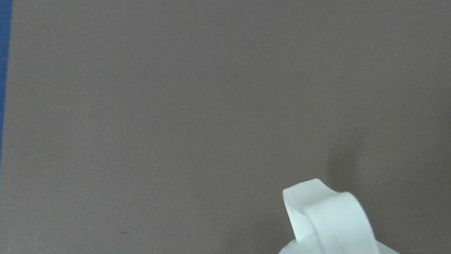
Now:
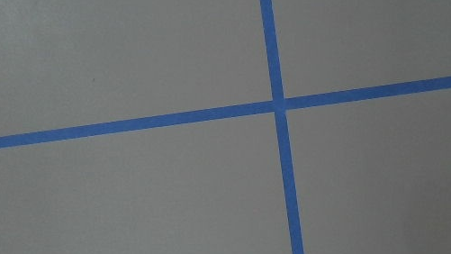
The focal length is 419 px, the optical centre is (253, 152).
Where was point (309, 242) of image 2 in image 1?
[14, 114]
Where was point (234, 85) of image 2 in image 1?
out of view
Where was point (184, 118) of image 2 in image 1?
out of view
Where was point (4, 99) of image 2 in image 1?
out of view
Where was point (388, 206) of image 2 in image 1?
[133, 87]
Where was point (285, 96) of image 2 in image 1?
out of view
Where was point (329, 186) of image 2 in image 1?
[57, 40]
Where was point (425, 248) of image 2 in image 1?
[172, 159]
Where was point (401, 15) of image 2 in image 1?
out of view
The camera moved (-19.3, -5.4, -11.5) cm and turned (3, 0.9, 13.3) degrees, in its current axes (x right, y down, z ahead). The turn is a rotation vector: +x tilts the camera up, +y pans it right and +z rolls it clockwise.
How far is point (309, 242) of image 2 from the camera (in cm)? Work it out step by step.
Match in image 1: (14, 114)
Lens distortion: small
Without the rotation = (14, 114) rotated by (-3, -0.9, -13.3) degrees = (5, 193)
Shift in x = 5 - 309 = -304 px
Pixels from centre = 5 - 253 = -248 px
Depth = (focal length * move right - pixels from centre * move ahead) / shift = (419 * (-19.3) - (-248) * (-11.5)) / (-304) = (-8086.7 - 2852) / (-304) = -10938.7 / (-304) = 36.0 cm
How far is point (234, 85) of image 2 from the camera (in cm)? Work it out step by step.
Match in image 1: out of view, so can't triangulate
Depth: about 36.3 cm
